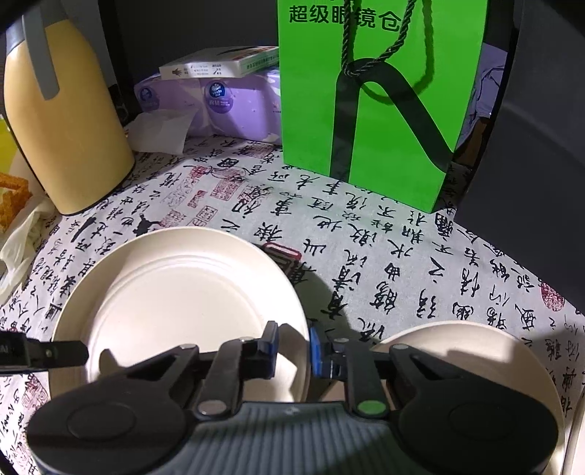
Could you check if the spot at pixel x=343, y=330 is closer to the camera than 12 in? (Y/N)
Y.
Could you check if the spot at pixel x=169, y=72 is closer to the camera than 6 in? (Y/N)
N.
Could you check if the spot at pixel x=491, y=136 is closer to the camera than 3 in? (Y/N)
N.
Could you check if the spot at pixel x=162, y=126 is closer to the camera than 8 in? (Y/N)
N.
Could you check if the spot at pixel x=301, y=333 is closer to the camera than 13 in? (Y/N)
Y.
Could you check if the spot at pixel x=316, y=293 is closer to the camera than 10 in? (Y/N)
Y.
